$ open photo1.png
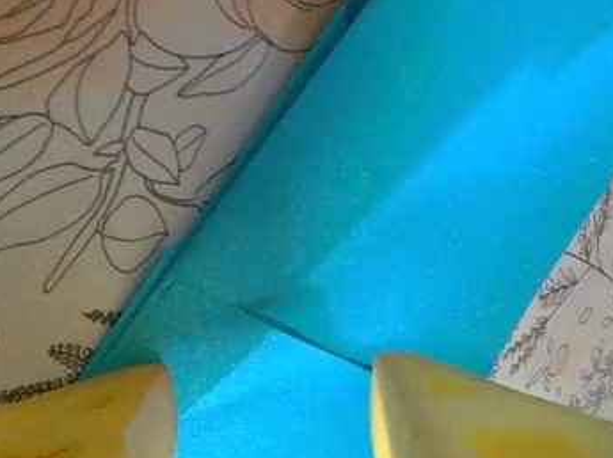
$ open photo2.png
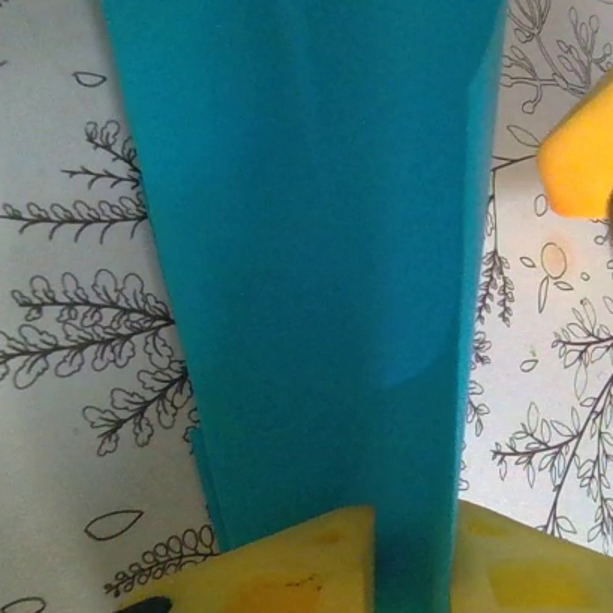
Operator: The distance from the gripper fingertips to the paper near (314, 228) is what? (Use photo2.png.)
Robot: approximately 5.2 cm
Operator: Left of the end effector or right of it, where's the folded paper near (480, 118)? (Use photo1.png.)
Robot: right
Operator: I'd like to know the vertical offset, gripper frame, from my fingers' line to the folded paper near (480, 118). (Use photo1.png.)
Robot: up: 2.8 cm
